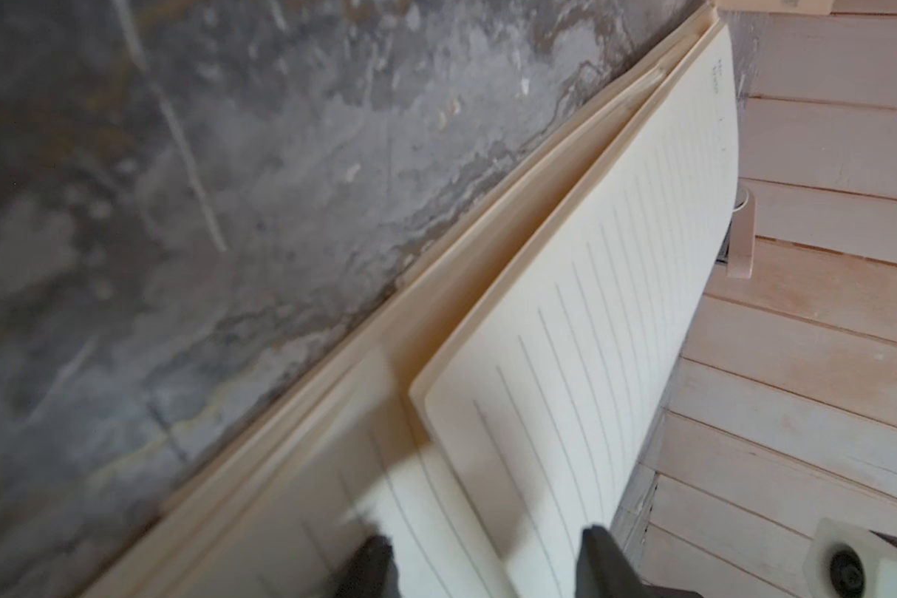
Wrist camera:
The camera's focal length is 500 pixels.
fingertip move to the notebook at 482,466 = 0.1 centimetres left, 1.1 centimetres up, 0.9 centimetres forward
